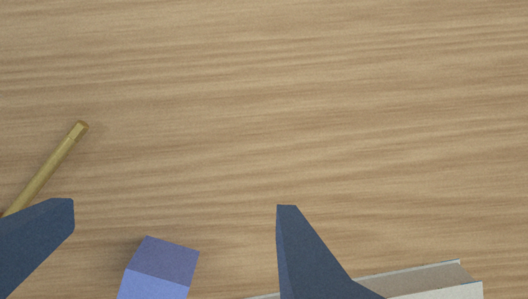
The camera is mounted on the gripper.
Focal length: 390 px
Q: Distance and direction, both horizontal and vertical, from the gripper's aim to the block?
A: Left by 2.8 centimetres, down by 6.1 centimetres
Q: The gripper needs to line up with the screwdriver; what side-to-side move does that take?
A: Left by 9.1 centimetres
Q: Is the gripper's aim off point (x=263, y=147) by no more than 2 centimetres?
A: No
